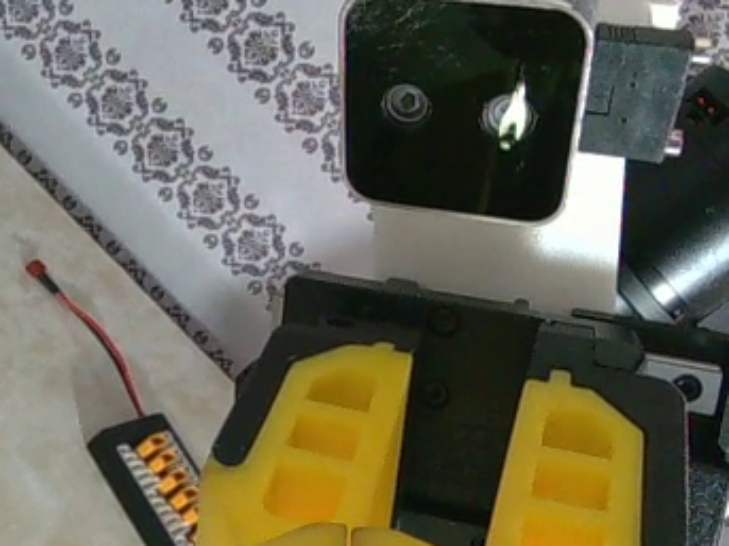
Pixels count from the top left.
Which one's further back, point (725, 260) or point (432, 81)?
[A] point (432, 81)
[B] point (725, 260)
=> B
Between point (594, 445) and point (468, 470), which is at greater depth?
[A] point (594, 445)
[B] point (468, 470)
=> B
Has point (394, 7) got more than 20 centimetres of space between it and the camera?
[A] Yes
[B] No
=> B
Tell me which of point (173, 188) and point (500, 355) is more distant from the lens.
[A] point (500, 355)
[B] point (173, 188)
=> B
